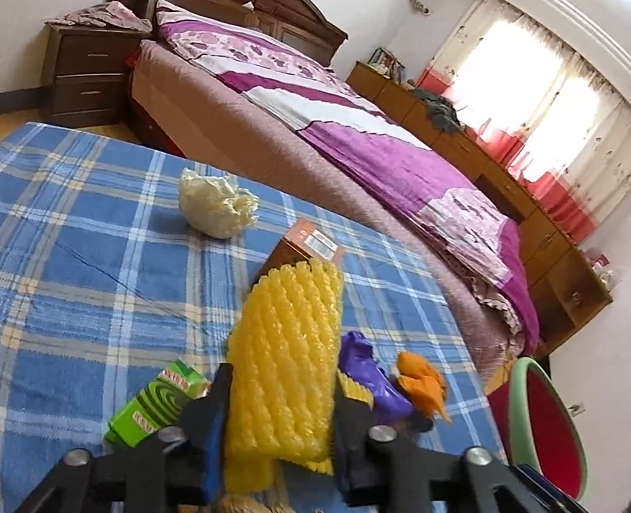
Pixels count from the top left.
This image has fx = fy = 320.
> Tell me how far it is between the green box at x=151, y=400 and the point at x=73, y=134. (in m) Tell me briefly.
roughly 0.303 metres
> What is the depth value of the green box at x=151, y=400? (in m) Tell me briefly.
Close to 0.131 metres.
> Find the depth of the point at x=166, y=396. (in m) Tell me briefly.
The point at x=166, y=396 sits about 0.140 metres away.
